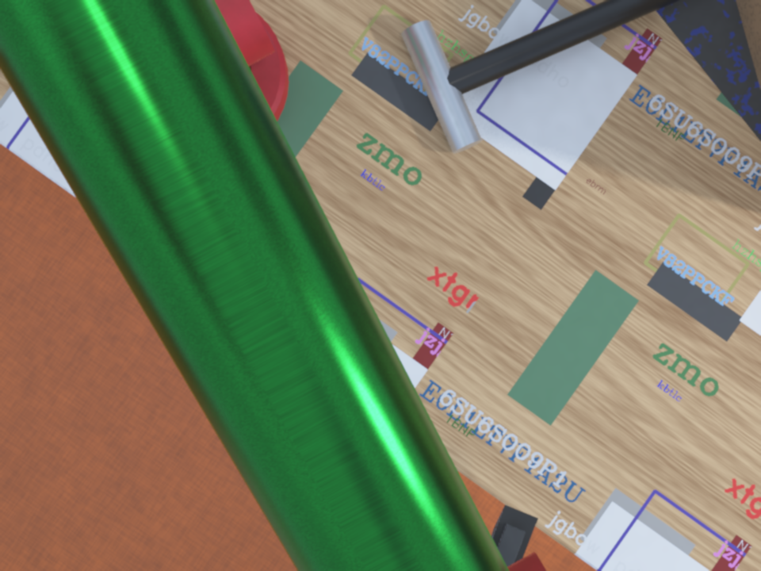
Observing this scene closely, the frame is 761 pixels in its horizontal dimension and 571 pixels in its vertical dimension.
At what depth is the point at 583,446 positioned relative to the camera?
2.756 feet

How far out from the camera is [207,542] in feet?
5.51

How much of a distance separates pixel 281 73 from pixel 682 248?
37.0 cm

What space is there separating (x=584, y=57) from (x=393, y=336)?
0.29 meters

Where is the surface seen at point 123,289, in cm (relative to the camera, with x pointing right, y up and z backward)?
(-44.0, -0.7, -169.1)

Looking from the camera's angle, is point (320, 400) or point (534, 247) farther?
point (534, 247)

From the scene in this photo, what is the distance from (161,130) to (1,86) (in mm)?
599

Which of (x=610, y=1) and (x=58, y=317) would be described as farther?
(x=58, y=317)

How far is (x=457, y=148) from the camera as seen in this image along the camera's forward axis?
82.4cm

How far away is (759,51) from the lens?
0.83m

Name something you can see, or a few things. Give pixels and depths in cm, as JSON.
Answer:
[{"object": "hammer", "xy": [505, 59], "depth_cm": 82.2}]

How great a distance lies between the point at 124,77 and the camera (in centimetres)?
31.4

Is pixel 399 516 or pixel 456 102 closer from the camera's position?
pixel 399 516

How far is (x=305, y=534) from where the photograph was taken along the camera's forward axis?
369 mm

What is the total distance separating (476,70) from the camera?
0.82 meters

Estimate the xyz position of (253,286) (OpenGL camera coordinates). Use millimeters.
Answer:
(-43, 0, -337)

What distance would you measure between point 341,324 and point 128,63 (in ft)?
0.38

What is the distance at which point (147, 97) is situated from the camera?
0.32 meters
